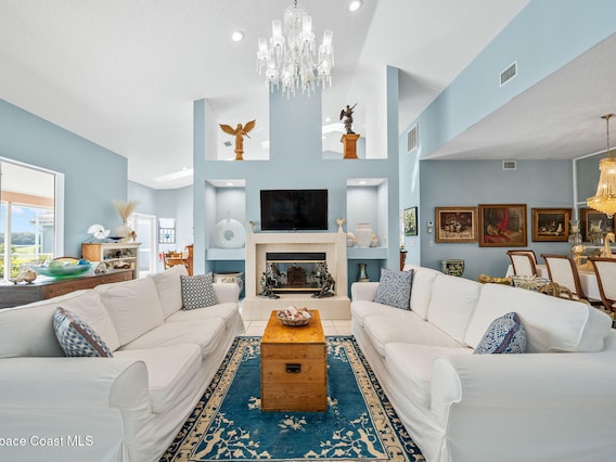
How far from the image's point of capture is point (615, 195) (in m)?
4.15

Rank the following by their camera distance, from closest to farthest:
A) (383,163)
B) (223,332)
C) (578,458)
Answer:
(578,458), (223,332), (383,163)

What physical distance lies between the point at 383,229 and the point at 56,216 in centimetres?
534

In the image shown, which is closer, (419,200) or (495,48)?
(495,48)

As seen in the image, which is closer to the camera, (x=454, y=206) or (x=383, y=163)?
(x=383, y=163)

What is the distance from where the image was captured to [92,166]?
530 cm

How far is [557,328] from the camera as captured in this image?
64.3 inches

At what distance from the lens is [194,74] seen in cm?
424

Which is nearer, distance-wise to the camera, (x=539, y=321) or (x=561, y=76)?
(x=539, y=321)

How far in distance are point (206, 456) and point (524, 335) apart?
1854 mm

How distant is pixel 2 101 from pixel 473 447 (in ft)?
18.3

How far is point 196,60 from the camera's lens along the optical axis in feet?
12.9

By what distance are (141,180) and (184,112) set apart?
4.11 metres

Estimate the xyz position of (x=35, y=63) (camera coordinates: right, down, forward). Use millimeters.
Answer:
(-3043, -1866, 3192)

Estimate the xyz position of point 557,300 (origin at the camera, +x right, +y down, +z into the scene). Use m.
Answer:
(1.36, 0.38, 1.73)

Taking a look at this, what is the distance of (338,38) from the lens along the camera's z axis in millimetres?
4224

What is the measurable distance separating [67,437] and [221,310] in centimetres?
174

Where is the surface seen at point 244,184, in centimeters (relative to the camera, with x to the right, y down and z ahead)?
(-117, -84, 544)

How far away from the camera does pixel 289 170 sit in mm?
5052

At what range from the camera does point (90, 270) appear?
128 inches

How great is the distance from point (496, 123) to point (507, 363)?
143 inches

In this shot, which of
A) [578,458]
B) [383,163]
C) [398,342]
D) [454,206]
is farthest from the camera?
[454,206]

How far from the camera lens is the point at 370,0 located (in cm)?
360
